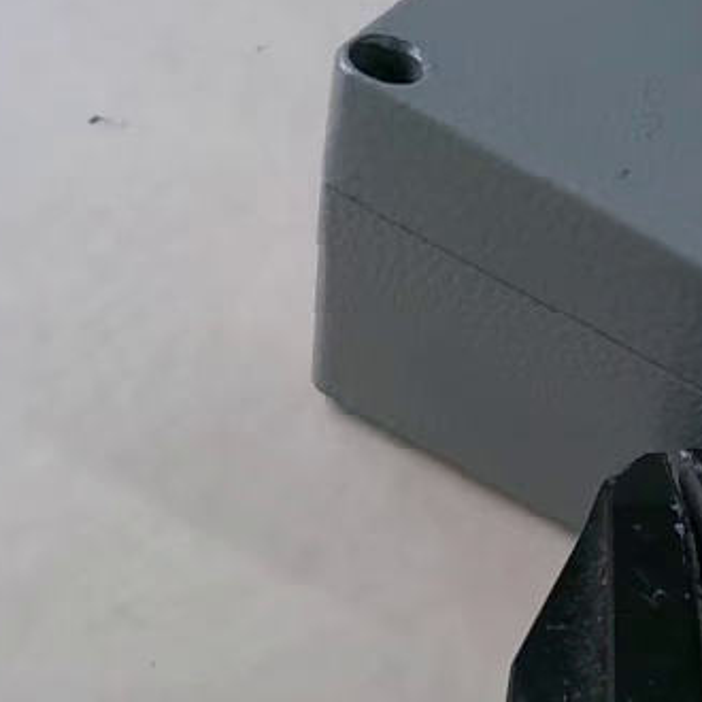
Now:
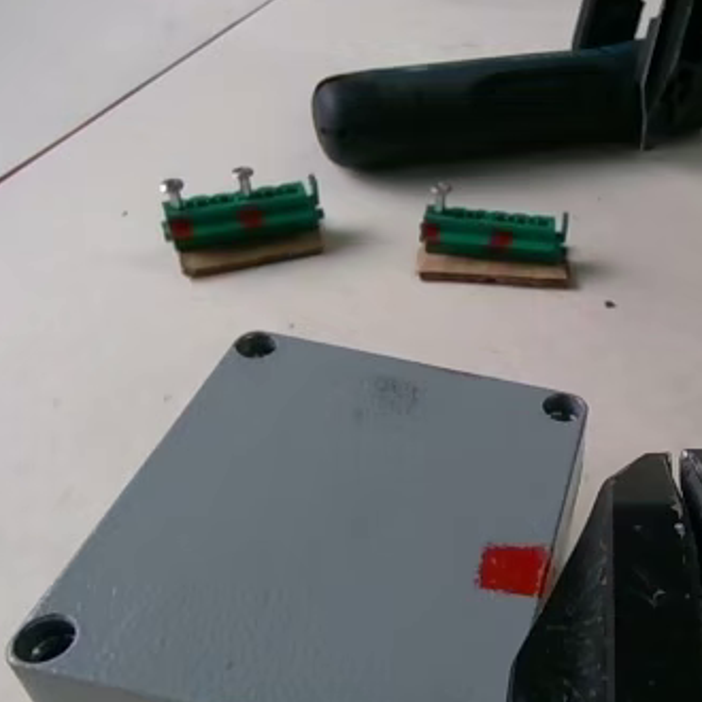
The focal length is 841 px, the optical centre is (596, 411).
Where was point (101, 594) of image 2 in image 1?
[449, 42]
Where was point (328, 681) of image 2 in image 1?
out of view
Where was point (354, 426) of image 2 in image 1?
out of view
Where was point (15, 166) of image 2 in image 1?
out of view
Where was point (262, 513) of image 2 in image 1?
[645, 36]
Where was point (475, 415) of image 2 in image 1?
out of view
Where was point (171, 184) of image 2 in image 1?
out of view
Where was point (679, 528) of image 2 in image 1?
on the gripper
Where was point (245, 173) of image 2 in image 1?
out of view
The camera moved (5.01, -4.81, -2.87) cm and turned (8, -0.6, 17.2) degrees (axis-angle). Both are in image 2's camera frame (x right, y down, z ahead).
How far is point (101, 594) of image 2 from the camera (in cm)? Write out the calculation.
Match in image 1: (449, 42)
Lens distortion: too large to triangulate
Depth ≈ 12.3 cm
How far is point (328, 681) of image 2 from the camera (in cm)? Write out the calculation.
Match in image 1: out of view, so can't triangulate
Depth ≈ 11.8 cm
